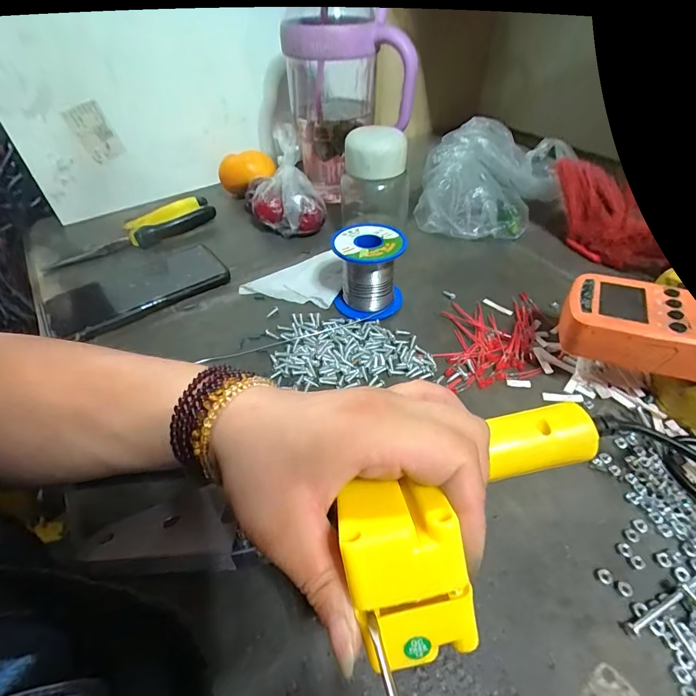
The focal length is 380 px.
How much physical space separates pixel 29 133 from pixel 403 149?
1.278ft

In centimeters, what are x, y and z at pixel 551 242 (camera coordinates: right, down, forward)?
(24.1, -12.4, 44.6)

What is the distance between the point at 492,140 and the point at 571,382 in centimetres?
31.5

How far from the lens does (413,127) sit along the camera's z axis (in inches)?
27.08

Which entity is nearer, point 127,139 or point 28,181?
point 28,181

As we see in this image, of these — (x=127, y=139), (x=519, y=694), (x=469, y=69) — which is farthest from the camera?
(x=469, y=69)

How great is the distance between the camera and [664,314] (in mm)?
249

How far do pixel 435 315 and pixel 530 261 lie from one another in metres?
0.14

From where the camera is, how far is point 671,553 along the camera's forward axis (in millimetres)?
211

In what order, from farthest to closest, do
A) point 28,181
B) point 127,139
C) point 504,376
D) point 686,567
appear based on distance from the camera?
point 127,139
point 28,181
point 504,376
point 686,567

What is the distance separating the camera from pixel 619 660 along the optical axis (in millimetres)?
180

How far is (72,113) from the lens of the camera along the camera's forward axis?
0.41 meters

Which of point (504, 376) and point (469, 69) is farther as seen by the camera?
point (469, 69)

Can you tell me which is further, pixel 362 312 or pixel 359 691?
pixel 362 312

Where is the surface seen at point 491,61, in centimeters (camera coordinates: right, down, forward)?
(28.7, -57.3, 75.6)

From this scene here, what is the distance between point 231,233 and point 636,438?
1.450 ft

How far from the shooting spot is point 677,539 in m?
0.21

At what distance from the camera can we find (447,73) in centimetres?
73.2

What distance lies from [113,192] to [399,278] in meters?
0.38

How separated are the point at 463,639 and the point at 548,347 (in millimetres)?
248

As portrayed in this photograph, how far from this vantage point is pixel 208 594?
196mm

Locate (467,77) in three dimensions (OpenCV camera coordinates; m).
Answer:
(0.241, -0.548, 0.765)

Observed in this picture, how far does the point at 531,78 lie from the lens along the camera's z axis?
69.9 centimetres
